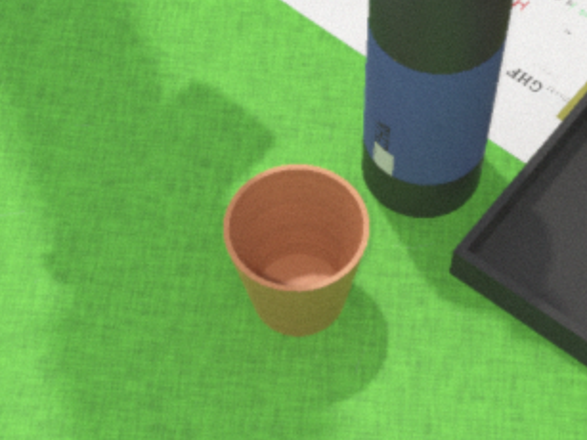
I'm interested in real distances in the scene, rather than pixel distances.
The Euclidean distance from the spot at (486,115) to the spot at (274,287) measures 0.157m.
Of the spot at (115,37) and the spot at (274,287), nearest the camera position is the spot at (274,287).
By my estimate, the spot at (368,381) is 0.755m from the camera.
The 3D distance between the spot at (31,245) and the spot at (368,381) comes to 0.220m.
In the real scene, the spot at (456,161) and the spot at (477,165) are separated by 0.030m, point to point.
